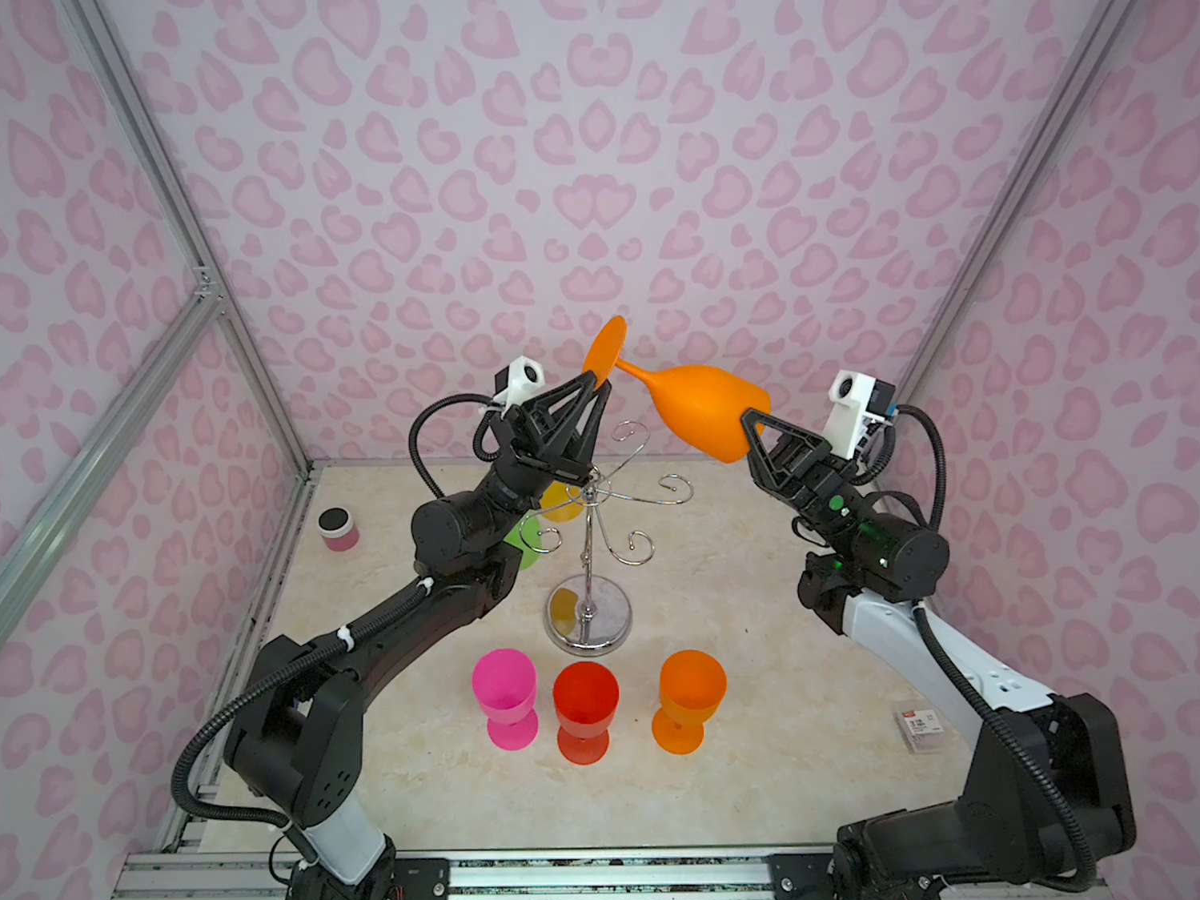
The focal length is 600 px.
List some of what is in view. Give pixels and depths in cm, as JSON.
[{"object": "pink plastic wine glass", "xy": [505, 683], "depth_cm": 79.3}, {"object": "red plastic wine glass", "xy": [585, 698], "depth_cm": 78.5}, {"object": "small clear red packet", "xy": [923, 729], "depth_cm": 85.0}]
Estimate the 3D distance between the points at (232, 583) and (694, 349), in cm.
90.9
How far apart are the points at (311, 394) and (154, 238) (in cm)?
35.4
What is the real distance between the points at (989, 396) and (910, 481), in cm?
23.6
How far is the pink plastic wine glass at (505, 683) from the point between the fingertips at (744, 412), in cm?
46.4
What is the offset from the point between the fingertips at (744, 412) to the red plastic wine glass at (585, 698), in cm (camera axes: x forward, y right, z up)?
22.2, -13.9, -33.8
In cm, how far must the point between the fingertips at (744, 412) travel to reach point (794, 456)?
6.4
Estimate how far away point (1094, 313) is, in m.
0.77
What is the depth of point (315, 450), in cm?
124.0
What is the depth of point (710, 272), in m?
0.96
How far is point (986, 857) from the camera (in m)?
0.46
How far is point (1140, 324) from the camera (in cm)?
70.6
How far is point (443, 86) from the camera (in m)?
0.78
